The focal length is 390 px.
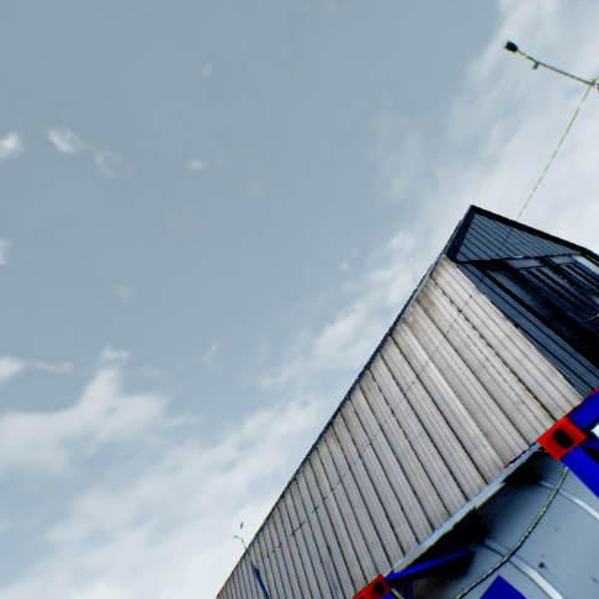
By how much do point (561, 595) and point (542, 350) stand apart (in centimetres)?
1394

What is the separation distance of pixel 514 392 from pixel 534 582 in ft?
43.2

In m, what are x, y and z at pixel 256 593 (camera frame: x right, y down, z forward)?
(-3.54, 26.08, 36.29)

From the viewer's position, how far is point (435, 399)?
62.8ft

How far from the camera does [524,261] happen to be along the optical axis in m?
23.6

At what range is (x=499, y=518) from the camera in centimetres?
479

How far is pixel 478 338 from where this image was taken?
17075mm

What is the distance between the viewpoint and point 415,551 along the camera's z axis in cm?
401

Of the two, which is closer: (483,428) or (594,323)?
(483,428)

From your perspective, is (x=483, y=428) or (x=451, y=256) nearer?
(x=483, y=428)

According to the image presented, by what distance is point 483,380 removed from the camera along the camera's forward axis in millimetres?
16767

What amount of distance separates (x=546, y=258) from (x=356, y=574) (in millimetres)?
23977

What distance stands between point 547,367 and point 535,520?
1164 centimetres

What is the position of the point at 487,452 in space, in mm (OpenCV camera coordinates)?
(8105, 6561, 16457)

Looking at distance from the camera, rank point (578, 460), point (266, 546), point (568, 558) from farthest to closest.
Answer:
point (266, 546) > point (568, 558) > point (578, 460)

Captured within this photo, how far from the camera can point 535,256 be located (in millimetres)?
25734

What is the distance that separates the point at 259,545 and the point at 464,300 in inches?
1216

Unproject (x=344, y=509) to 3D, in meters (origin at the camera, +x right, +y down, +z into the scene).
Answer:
(3.01, 13.40, 25.44)

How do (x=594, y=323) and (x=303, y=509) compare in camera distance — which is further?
(x=303, y=509)

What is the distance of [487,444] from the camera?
16476 mm

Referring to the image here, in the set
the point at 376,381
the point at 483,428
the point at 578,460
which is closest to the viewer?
the point at 578,460

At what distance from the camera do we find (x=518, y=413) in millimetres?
15298

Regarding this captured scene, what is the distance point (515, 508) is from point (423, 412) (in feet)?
51.2
